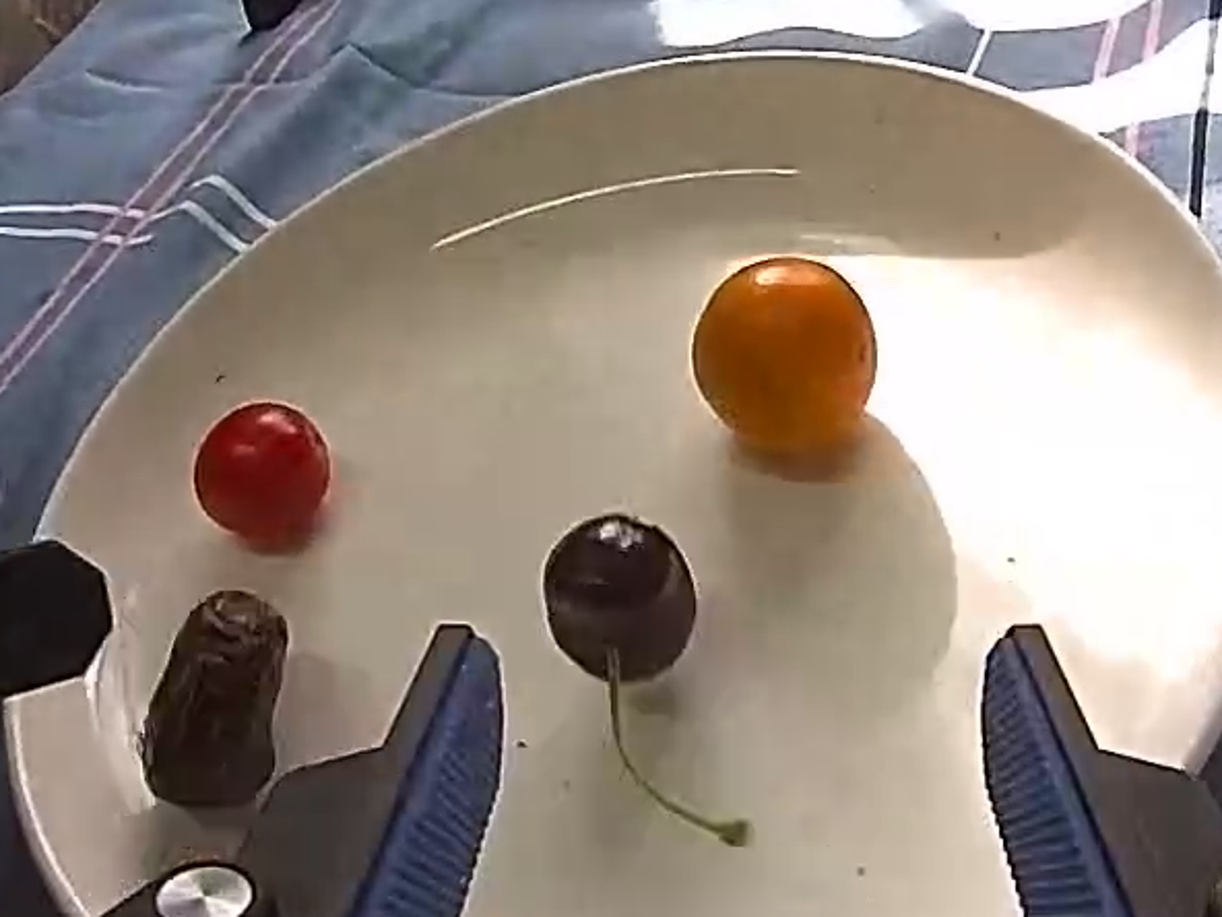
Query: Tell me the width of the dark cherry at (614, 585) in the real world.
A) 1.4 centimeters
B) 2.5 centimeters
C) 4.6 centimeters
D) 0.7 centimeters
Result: B) 2.5 centimeters
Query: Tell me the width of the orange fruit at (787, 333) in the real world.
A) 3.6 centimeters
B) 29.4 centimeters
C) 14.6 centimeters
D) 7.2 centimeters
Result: A) 3.6 centimeters
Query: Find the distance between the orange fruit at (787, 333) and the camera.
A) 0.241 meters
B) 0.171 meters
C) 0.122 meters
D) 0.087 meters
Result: A) 0.241 meters
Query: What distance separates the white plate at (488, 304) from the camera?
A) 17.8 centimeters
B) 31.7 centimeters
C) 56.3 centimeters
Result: B) 31.7 centimeters
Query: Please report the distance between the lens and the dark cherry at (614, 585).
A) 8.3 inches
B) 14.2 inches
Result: A) 8.3 inches
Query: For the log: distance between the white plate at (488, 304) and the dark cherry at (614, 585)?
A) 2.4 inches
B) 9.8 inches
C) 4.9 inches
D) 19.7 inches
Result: C) 4.9 inches
